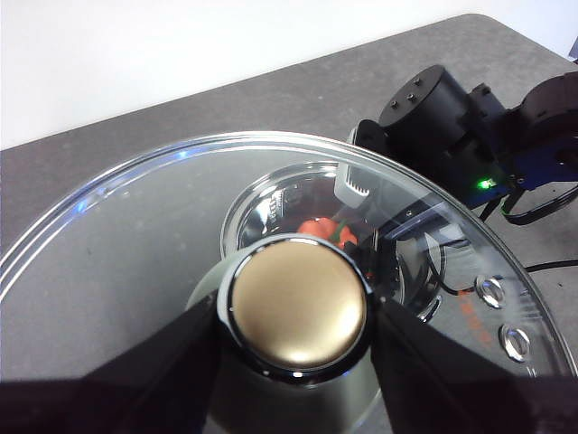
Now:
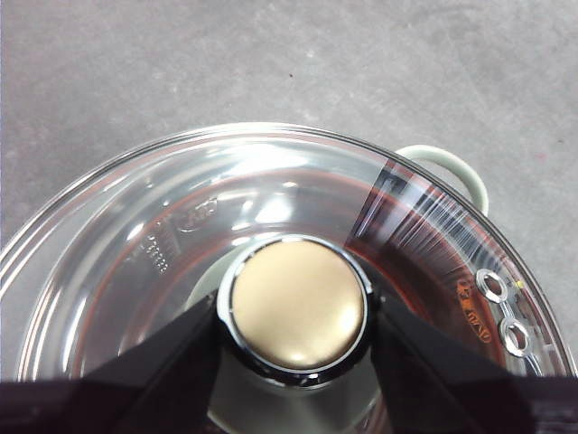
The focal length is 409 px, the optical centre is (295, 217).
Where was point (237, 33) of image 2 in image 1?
[326, 125]
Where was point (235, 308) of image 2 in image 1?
moved
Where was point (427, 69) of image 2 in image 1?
hidden
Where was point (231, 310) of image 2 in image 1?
moved
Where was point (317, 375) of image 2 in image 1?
moved
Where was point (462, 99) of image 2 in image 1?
hidden
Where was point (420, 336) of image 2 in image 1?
on the gripper
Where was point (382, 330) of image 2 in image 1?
on the gripper
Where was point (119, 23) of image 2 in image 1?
[260, 115]
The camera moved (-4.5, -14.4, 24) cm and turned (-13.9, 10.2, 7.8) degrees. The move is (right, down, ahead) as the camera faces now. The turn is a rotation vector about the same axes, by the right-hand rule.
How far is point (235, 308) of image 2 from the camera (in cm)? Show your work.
Match in image 1: it moved, so can't triangulate
Depth ≈ 10.6 cm
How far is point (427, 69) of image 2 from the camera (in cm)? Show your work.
Match in image 1: hidden, so can't triangulate
Depth ≈ 47.3 cm
